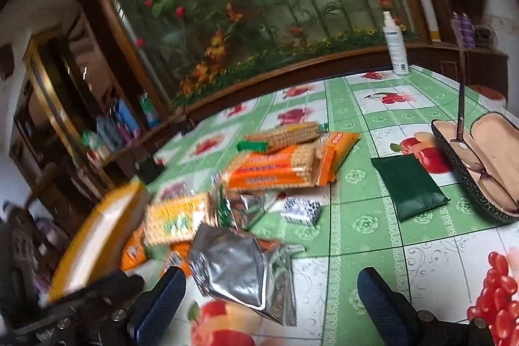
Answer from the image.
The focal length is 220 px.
Relative to the camera, the orange cracker pack at [297, 165] sits at a depth of 20.3 cm.
Along its longest axis, the orange cracker pack at [297, 165] measures 11.6 cm.
The true width of the silver packet at [241, 268] is 5.3 cm.
